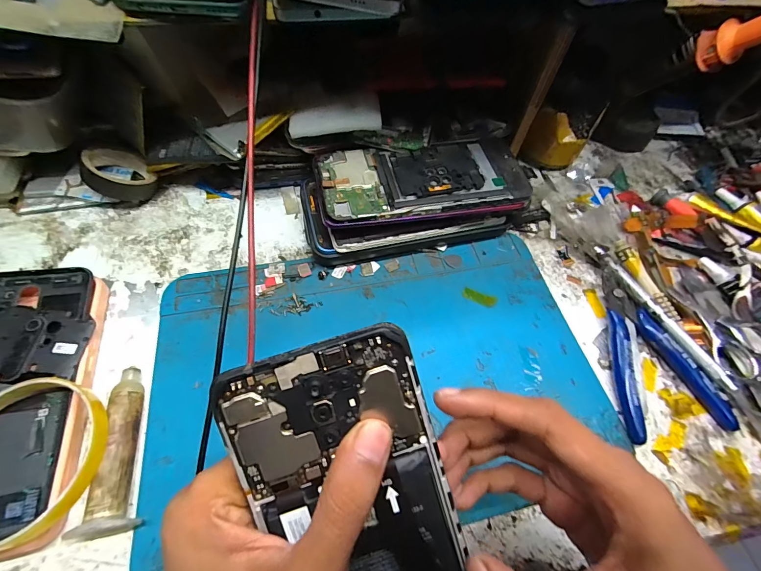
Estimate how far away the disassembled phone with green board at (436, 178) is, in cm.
27.5
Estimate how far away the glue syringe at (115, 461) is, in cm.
20.1
